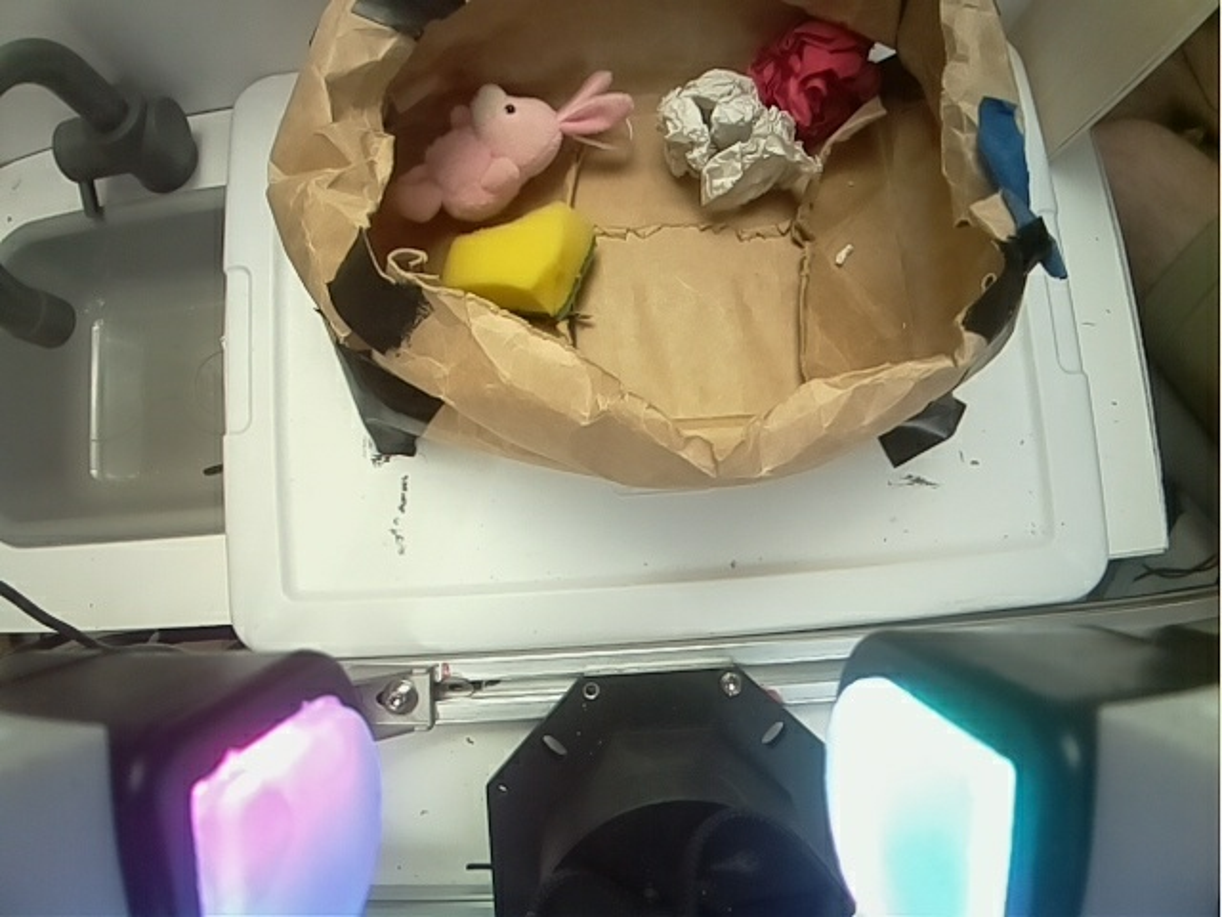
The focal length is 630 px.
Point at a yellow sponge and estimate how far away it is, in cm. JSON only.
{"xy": [520, 260], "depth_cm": 25.1}
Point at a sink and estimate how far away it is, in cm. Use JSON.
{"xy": [98, 404], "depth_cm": 30.3}
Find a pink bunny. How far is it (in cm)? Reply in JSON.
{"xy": [495, 149], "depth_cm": 26.2}
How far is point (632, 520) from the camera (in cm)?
27.7
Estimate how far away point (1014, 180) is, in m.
0.18
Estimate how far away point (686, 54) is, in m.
0.29
